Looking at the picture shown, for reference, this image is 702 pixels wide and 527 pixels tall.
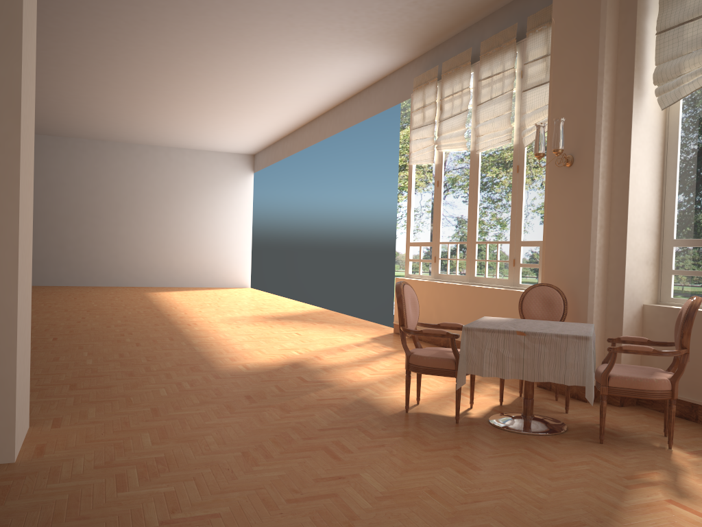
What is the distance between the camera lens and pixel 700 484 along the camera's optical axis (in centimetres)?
311

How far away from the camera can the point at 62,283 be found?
646 inches

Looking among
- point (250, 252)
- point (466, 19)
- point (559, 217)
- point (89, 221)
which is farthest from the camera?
point (250, 252)

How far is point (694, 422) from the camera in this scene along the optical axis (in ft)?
14.2

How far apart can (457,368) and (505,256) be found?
2.88 meters

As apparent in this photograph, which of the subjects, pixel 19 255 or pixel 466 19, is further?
pixel 466 19

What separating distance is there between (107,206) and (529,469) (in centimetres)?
1580

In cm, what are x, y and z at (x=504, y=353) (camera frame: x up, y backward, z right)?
(-52, -380, 96)

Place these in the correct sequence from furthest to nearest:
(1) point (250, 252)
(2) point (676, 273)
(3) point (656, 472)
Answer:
(1) point (250, 252), (2) point (676, 273), (3) point (656, 472)

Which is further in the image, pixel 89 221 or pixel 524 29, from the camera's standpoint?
pixel 89 221

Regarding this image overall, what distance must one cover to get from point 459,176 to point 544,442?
443 centimetres

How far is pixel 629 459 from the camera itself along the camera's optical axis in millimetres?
3469

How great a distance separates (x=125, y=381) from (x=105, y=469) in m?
2.12

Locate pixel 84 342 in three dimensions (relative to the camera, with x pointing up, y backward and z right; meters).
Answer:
(-0.83, -6.99, -3.06)

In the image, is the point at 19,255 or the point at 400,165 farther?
the point at 400,165

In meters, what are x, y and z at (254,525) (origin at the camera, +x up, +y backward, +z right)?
(-1.04, -2.48, -0.39)

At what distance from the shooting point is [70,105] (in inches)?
495

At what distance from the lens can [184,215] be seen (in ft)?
57.6

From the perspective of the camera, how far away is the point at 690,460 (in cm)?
349

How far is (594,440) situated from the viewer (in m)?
3.82

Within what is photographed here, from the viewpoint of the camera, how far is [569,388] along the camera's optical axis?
445 cm

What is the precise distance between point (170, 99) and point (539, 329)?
32.6ft

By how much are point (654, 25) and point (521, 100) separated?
6.01 ft
